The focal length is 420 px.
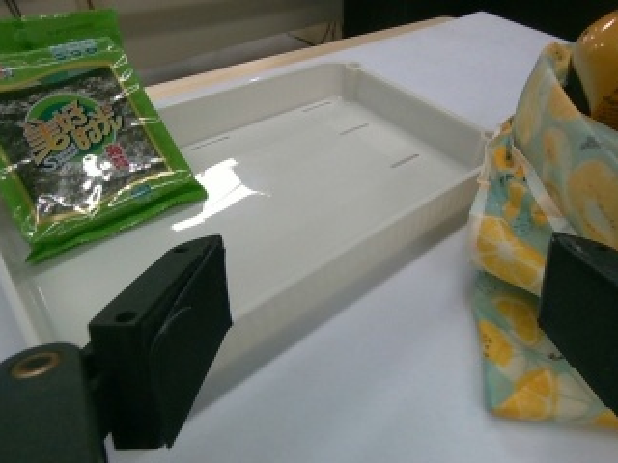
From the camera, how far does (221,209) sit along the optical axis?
30.4 cm

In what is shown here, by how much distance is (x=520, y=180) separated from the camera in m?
0.237

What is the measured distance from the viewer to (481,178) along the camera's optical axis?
10.35 inches

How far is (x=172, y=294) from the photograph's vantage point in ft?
0.250

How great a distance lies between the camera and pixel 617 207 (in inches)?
6.40

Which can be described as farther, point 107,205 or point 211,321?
point 107,205

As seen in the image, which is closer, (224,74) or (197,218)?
(197,218)

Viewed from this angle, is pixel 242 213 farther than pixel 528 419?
Yes

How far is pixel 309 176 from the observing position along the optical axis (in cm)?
33.3

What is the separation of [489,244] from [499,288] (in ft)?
0.127

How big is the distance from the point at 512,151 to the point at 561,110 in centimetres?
6.2

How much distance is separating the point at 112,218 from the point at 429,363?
0.215 meters

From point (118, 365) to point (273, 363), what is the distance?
0.160m

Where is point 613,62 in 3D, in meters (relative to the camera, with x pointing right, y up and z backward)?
(0.172, 0.096, -0.221)

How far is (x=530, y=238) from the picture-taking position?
0.216 metres

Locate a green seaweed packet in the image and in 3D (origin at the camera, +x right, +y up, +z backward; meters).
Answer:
[64,136], at (-0.158, 0.062, -0.285)

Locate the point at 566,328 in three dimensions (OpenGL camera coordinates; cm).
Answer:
(5.3, -2.0, -8.2)

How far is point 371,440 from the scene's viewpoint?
192mm

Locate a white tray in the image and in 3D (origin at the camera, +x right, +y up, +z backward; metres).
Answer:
[340,164], at (0.027, 0.055, -0.346)
